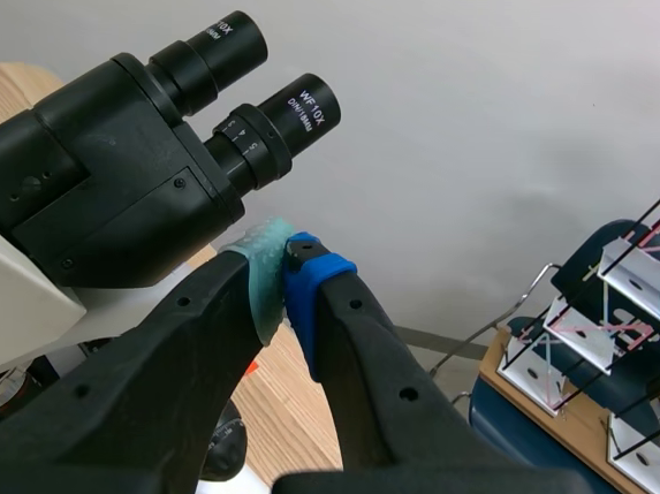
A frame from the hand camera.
distance from camera to the spot at (319, 267): 10.5 centimeters.
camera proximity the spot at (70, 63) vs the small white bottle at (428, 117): Not in frame.
more distant: the eyepieces at (286, 118) or the spot at (485, 343): The spot at (485, 343).
